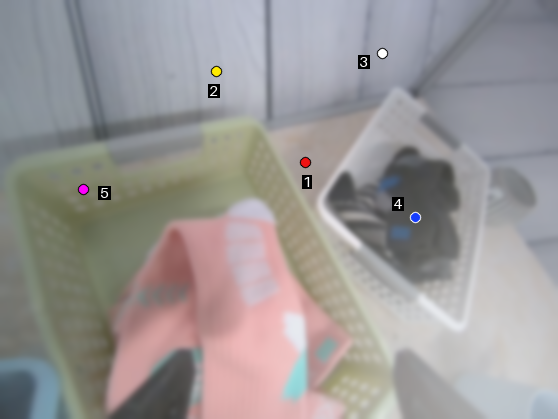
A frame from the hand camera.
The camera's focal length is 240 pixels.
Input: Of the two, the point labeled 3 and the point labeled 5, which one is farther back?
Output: Given the point labeled 3 and the point labeled 5, the farther one from the lens is the point labeled 3.
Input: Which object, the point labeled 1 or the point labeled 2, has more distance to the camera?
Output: Of the point labeled 1 and the point labeled 2, the one sitting further away is the point labeled 1.
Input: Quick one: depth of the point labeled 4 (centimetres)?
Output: Along the camera's viewing axis, the point labeled 4 is 28.0 centimeters out.
